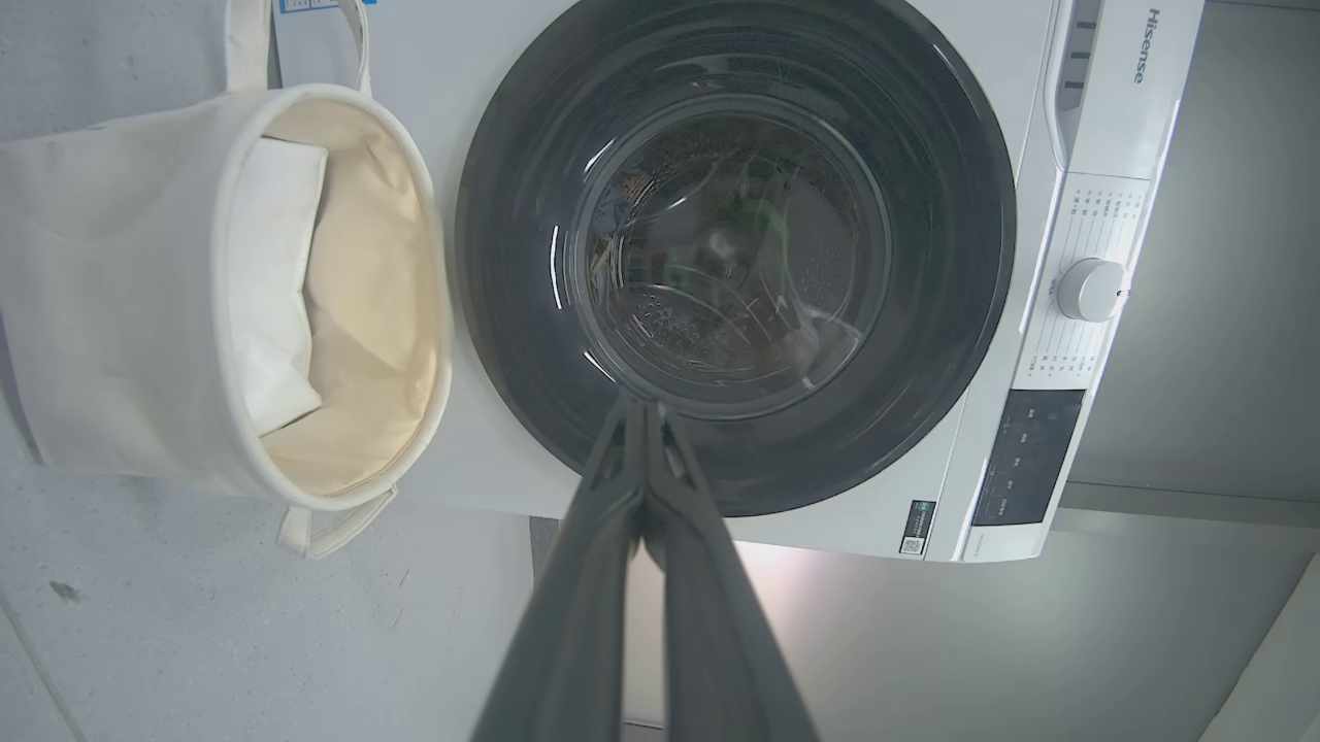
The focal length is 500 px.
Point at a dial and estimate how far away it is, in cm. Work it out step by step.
Location: (1093, 284)
Opposite edges: (1086, 320), (1099, 259)
Apparent size = √((1099 − 1086)² + (320 − 259)²) = 62 px
Actual size ≈ 4.6 cm
Distance from the camera = focal length × actual size / apparent size = 500 × 4.6 / 62 = 37.1 cm
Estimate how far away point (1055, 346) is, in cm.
38.7
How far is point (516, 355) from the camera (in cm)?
46.8
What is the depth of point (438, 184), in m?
0.427
